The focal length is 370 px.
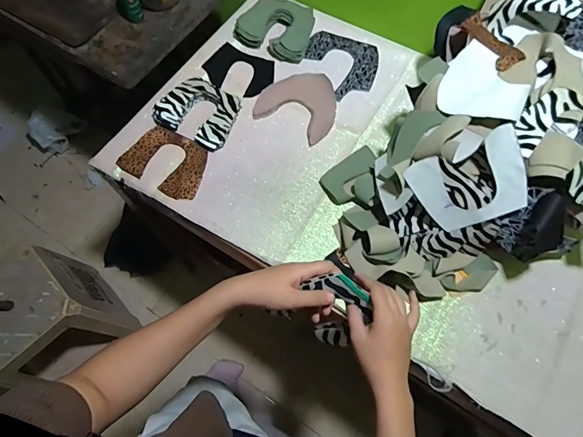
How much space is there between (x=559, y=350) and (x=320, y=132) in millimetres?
539

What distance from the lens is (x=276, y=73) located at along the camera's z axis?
81.5 cm

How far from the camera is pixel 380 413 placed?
1.313 feet

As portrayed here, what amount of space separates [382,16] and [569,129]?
46.1 cm

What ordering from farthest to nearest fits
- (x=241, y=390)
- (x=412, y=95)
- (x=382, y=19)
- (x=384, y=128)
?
(x=241, y=390) > (x=382, y=19) > (x=384, y=128) > (x=412, y=95)

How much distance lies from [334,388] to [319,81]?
0.938 meters

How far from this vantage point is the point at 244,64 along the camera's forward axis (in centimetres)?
82.2

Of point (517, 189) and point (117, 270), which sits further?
point (117, 270)

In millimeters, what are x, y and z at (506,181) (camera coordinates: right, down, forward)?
(308, -53, 560)

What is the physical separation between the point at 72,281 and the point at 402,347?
0.960 meters

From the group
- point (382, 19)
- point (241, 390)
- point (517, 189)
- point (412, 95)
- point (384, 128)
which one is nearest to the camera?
point (517, 189)

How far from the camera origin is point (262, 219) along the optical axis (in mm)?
687

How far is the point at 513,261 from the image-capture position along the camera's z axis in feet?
2.102

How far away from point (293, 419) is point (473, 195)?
0.970 meters

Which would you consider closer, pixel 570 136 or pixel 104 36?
pixel 570 136

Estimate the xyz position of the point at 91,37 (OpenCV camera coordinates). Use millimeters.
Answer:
(-466, -421, 833)

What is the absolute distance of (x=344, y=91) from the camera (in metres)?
0.800

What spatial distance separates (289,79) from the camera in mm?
799

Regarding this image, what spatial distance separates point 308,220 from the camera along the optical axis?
0.687 meters

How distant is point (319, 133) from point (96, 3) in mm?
632

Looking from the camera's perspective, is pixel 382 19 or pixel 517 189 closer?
pixel 517 189

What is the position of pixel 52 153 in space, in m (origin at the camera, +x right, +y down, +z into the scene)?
(-1.013, -0.277, 1.504)

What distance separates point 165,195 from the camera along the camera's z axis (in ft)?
2.286
